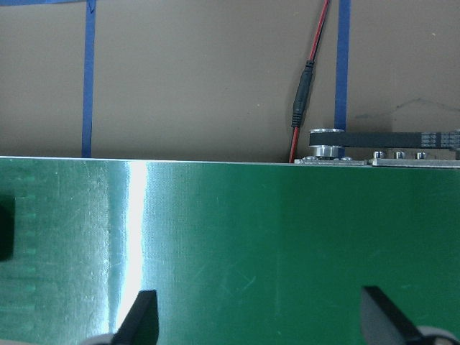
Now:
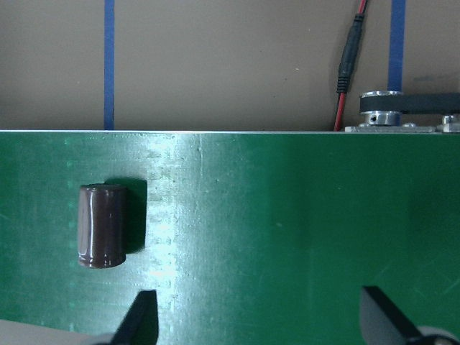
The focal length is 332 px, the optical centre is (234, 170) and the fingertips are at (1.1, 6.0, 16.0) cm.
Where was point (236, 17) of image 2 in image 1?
[205, 58]
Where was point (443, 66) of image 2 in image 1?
[379, 106]
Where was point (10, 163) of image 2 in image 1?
out of view
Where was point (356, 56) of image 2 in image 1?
[308, 96]
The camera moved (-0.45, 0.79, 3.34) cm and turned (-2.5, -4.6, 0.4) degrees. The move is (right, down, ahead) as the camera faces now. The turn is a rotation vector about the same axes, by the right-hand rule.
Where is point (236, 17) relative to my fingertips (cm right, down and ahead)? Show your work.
In image 1: (205, 58)
Lens distortion: small
With the camera's turn undone = (205, 58) rotated by (2.5, 4.6, -0.4) degrees = (231, 42)
Disparity in y = 42 - 17 = 25 px
Pixels from centre = 42 - 170 = -128 px
Depth = (focal length · move down - pixels from centre · move ahead) / disparity = (332 · 0.79 - (-128) · 3.34) / 25 = (262.28 - (-427.52)) / 25 = 689.8 / 25 = 27.6 cm
Right of the camera = (x - centre x) · depth / focal length = (236 - 234) · 27.6 / 332 = 0.2 cm
Down from the camera = (y - centre y) · depth / focal length = (17 - 170) · 27.6 / 332 = -12.7 cm
Offset = (right, down, depth) - fingertips = (0.2, -12.7, 27.6) - (1.1, 6.0, 16.0) = (-0.9, -18.7, 11.6) cm
Between the fingers? no
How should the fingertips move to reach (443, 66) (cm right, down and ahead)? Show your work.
In image 1: (379, 106)
Lens distortion: small
With the camera's turn undone = (379, 106) rotated by (2.5, 4.6, -0.4) degrees = (413, 87)
Disparity in x = 413 - 443 = -30 px
Pixels from centre = 413 - 234 = 179 px
Depth = (focal length · move right - pixels from centre · move ahead) / disparity = (332 · (-0.45) - 179 · 3.34) / (-30) = (-149.4 - 597.86) / (-30) = -747.26 / (-30) = 24.9 cm
Right of the camera = (x - centre x) · depth / focal length = (443 - 234) · 24.9 / 332 = 15.7 cm
Down from the camera = (y - centre y) · depth / focal length = (66 - 170) · 24.9 / 332 = -7.8 cm
Offset = (right, down, depth) - fingertips = (15.7, -7.8, 24.9) - (1.1, 6.0, 16.0) = (14.6, -13.8, 8.9) cm
Between the fingers? no
